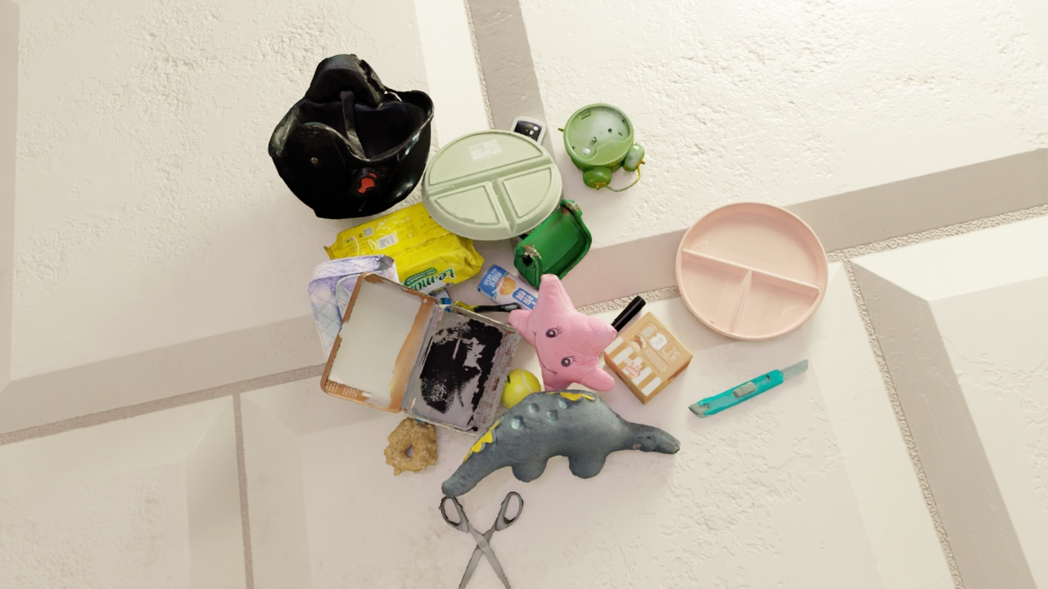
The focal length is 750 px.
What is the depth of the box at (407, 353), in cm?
109.3
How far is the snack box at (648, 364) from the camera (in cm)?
112.7
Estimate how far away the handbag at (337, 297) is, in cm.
114.5
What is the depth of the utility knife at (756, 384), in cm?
112.7
